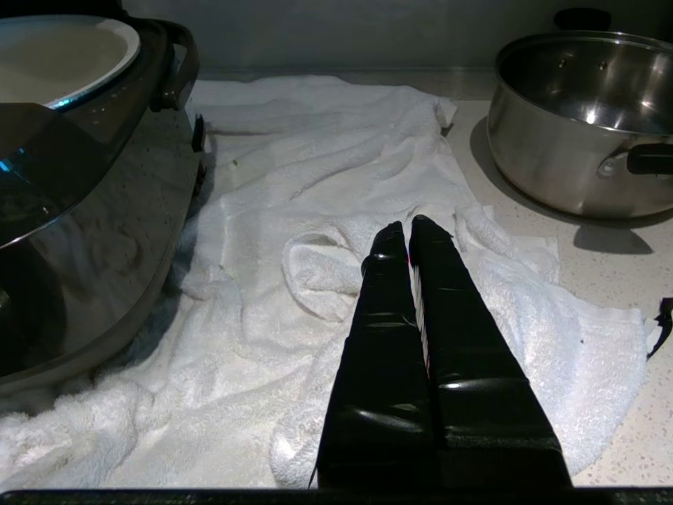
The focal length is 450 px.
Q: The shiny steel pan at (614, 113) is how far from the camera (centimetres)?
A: Its depth is about 52.1 cm.
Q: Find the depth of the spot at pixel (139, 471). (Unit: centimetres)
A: The camera is 29.3 cm from the spot at pixel (139, 471).
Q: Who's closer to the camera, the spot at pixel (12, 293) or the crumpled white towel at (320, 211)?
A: That would be the spot at pixel (12, 293).
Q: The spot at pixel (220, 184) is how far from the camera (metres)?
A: Looks like 0.496 m.
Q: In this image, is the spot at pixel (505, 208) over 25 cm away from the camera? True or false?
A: true
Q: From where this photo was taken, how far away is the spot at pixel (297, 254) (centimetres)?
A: The spot at pixel (297, 254) sits about 39.9 cm away.
